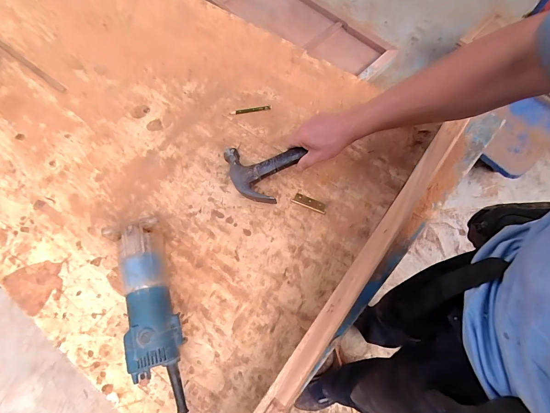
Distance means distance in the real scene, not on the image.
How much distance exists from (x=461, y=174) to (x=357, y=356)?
0.745 meters

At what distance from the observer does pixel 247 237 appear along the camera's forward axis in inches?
21.50

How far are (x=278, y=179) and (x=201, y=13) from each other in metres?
0.516

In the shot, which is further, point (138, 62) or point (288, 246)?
point (138, 62)

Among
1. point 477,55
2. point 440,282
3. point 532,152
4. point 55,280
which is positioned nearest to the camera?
point 477,55

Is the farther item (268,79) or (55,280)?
(268,79)

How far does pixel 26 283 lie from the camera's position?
0.517 meters

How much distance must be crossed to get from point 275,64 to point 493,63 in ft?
1.540

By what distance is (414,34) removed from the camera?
1.694 metres

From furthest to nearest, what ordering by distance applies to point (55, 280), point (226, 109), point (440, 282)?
point (226, 109)
point (55, 280)
point (440, 282)

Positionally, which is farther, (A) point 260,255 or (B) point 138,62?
(B) point 138,62

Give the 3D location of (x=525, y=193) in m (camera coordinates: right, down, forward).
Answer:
(1.147, -0.060, 1.346)

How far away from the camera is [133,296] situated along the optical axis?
44.1cm

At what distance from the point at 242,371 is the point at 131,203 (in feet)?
1.204

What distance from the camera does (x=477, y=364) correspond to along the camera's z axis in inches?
13.15

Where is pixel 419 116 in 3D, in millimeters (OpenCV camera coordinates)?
(203, -127, 413)

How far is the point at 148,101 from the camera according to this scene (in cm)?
66.4

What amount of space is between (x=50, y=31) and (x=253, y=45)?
52.5 cm

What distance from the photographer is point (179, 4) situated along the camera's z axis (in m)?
0.778

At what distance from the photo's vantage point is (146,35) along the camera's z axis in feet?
2.409

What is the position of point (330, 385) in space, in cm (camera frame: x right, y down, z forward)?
(18.6, 60.1, 98.7)

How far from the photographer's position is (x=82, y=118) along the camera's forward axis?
0.652 m

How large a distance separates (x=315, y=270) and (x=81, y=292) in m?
0.410
